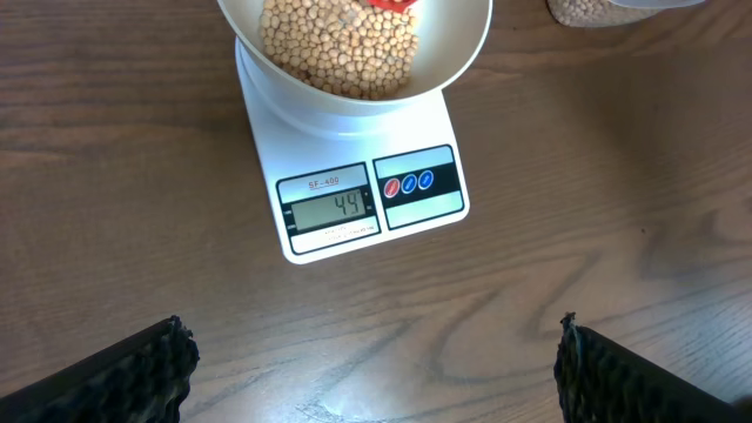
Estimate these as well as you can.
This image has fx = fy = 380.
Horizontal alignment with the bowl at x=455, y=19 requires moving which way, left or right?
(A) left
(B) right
B
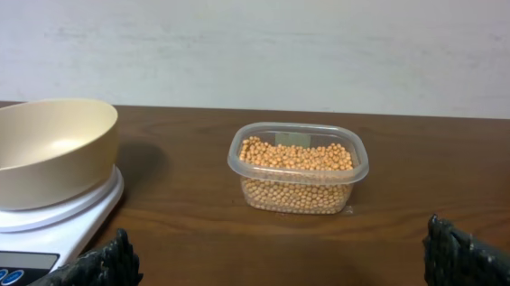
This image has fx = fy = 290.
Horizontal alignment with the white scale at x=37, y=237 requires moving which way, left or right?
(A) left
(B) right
A
